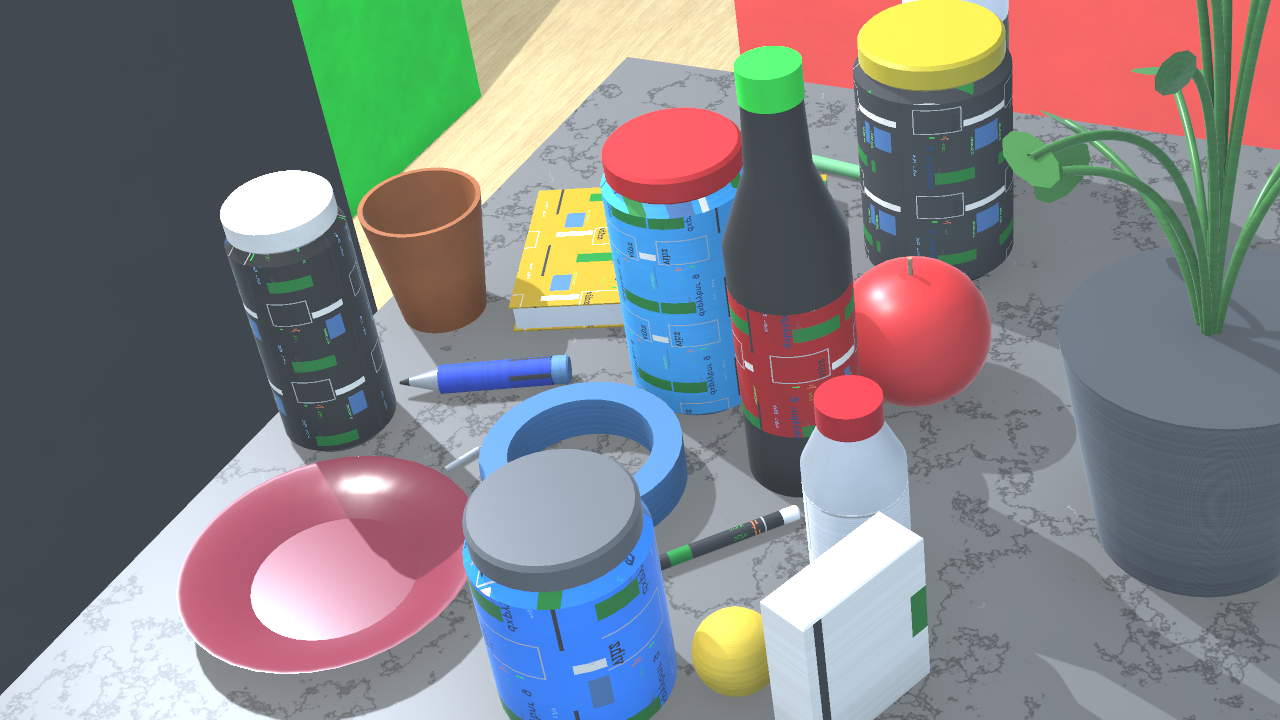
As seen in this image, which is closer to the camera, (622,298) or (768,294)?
(768,294)

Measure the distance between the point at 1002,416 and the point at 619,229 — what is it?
0.727 feet

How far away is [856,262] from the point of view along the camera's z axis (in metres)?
1.061

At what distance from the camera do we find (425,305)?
1.044 meters

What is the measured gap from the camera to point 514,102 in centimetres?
296.4

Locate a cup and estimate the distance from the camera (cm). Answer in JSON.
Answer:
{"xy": [431, 260], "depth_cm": 102.0}

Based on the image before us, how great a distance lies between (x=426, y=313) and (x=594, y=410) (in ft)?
0.476

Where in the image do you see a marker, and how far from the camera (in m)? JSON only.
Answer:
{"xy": [495, 375], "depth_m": 1.000}

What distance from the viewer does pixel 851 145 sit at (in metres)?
1.162

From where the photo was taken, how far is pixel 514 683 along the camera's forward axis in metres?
0.783

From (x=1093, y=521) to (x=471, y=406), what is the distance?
13.49 inches

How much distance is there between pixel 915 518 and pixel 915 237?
0.190 m

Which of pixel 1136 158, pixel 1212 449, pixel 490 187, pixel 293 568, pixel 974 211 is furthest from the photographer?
pixel 490 187

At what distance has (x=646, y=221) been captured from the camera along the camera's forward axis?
2.919 ft

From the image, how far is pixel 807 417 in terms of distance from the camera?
0.876m

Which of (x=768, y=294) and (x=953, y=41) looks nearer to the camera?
(x=768, y=294)

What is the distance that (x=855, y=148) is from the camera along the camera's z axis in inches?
45.63

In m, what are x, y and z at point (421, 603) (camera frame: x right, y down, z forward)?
(-0.105, 0.117, 0.868)

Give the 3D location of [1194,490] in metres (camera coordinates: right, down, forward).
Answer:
(0.235, 0.055, 0.767)
